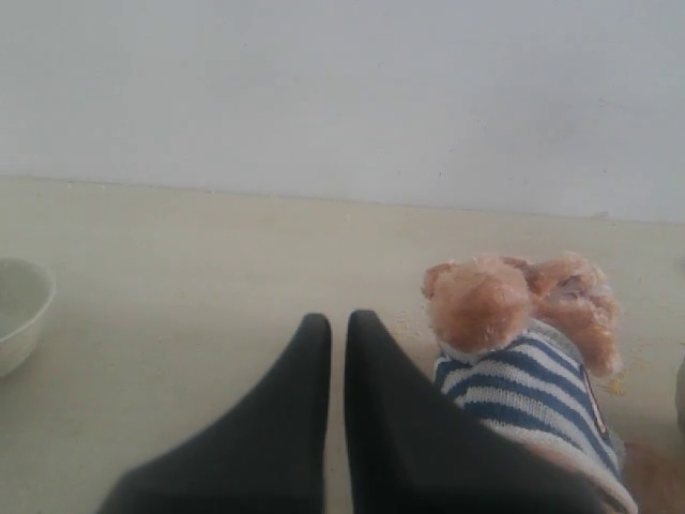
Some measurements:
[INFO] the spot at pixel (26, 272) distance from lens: 41.4 cm
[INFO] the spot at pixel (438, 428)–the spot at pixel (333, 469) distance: 27.6 cm
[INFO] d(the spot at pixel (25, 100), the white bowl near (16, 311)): 34.0 cm
